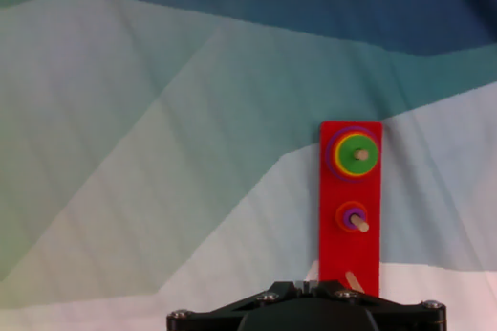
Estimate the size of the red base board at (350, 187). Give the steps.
True size: about 14.4 cm
Endpoints: (350, 121), (350, 271)
Apparent size = 271 - 121 = 150 px
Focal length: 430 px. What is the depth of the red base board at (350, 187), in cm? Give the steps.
Distance from the camera = focal length * true size / apparent size = 430 * 14.4 / 150 = 41.3 cm
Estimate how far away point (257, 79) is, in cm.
40.8
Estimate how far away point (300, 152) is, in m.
0.417
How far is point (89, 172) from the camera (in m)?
0.399
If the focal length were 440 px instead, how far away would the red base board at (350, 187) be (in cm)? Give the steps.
Distance from the camera = focal length * true size / apparent size = 440 * 14.4 / 150 = 42.2 cm
